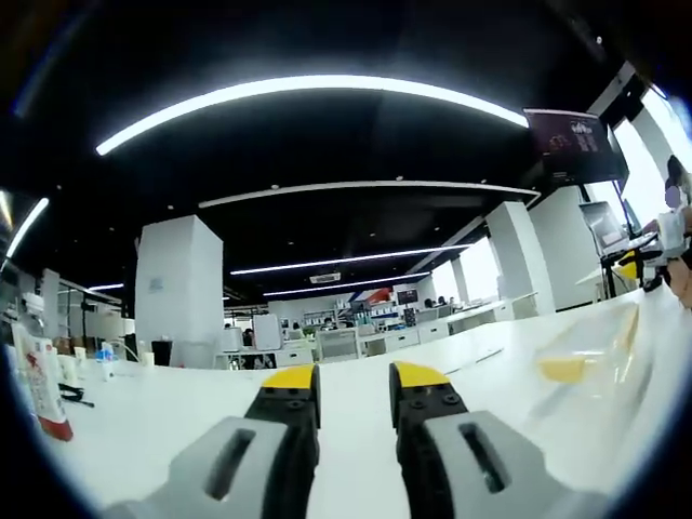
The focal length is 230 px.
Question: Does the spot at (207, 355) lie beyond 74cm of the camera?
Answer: Yes

